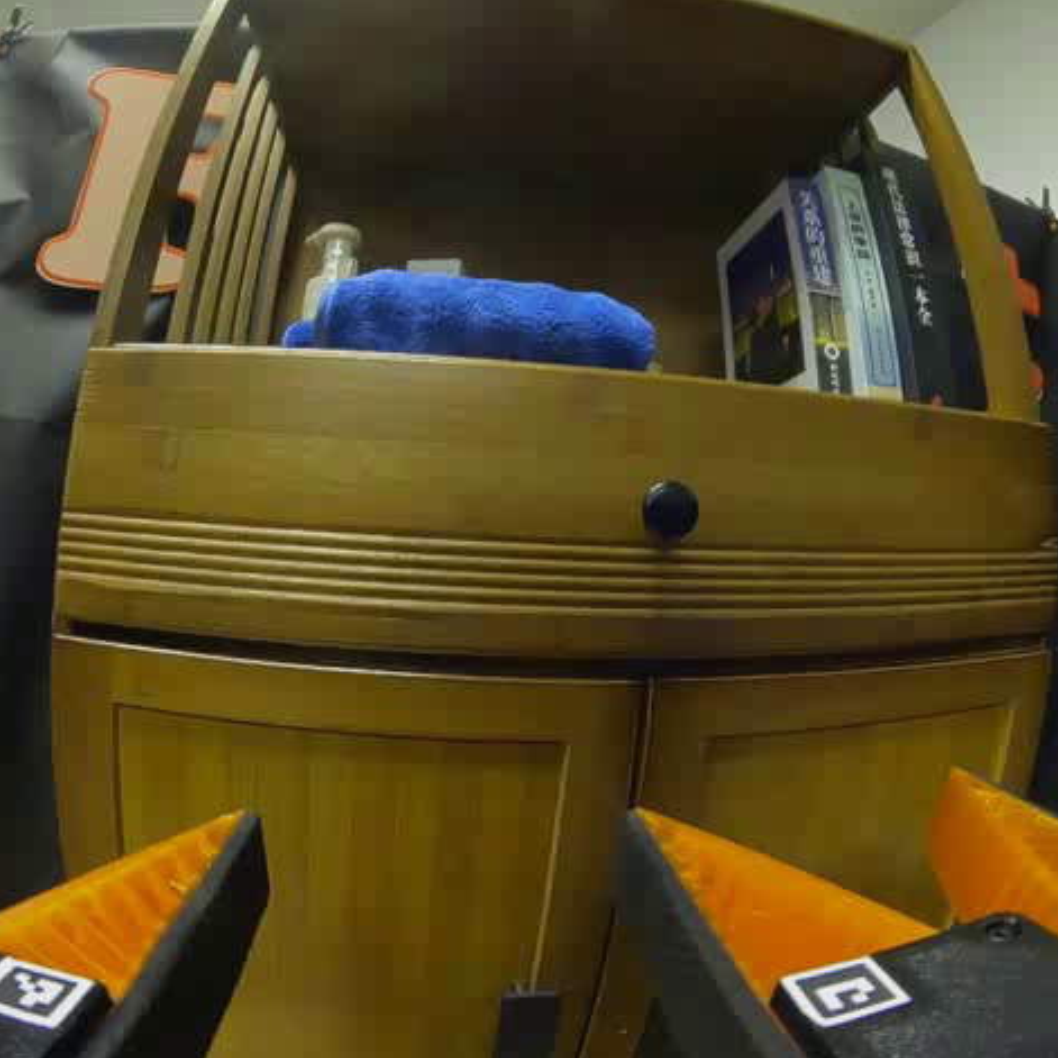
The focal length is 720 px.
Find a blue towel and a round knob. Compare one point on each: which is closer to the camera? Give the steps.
Blue towel: at (391, 311), depth ~ 36.2 cm
Round knob: at (672, 502), depth ~ 29.3 cm
Comparison: 29.3 < 36.2
Closer: round knob
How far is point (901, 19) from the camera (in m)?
1.30
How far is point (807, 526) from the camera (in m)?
0.30
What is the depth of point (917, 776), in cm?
29.8
